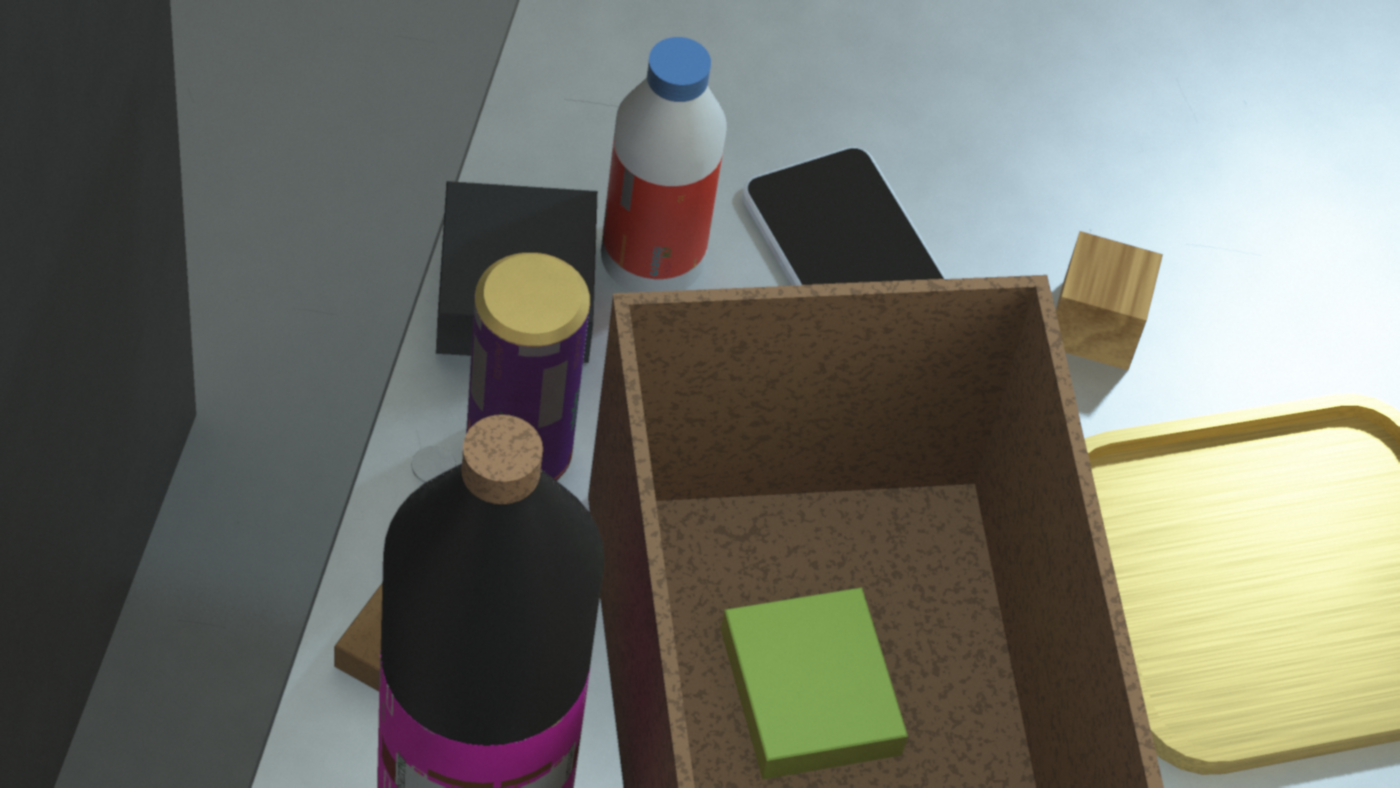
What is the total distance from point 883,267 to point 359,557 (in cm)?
32.0

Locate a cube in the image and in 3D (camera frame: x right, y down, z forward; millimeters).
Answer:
(1106, 299), at (205, -48, 1595)

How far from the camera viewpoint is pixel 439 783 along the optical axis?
1.329 m

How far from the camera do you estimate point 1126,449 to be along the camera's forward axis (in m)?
1.593

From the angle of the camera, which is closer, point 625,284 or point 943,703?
point 943,703

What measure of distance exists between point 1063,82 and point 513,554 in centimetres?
63.2

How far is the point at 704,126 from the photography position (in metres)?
1.532

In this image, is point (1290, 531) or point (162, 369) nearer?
point (1290, 531)

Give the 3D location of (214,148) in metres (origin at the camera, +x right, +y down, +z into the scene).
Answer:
(-0.409, -0.207, 2.659)

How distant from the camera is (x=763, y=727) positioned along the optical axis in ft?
4.797

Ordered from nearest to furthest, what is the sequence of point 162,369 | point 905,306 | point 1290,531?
1. point 905,306
2. point 1290,531
3. point 162,369

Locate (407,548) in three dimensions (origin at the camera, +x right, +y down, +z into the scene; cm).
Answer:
(-11.4, 6.0, 123.5)

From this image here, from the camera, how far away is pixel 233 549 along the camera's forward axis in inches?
96.11

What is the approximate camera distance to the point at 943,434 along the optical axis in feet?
5.027

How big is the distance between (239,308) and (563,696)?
4.375ft

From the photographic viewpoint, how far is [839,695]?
147.6 cm

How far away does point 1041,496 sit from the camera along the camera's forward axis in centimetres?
144.6

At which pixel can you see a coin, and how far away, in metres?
[431,462], 1.552 metres

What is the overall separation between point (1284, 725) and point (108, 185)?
2.970ft
